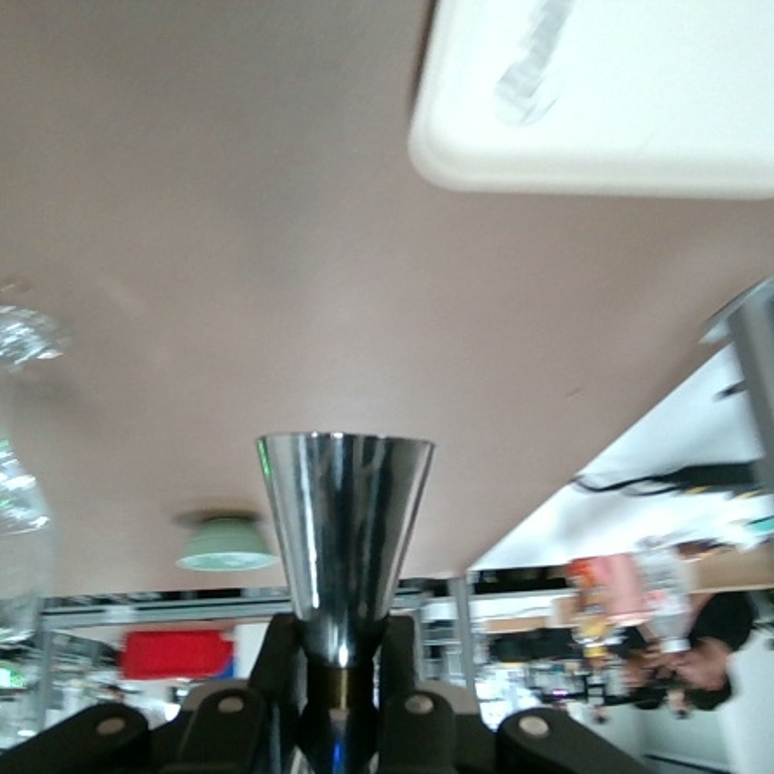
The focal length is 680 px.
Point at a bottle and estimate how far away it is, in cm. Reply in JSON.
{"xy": [665, 578], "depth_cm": 141.0}
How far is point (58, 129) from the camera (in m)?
0.290
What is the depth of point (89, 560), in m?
1.162
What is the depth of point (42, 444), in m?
0.634
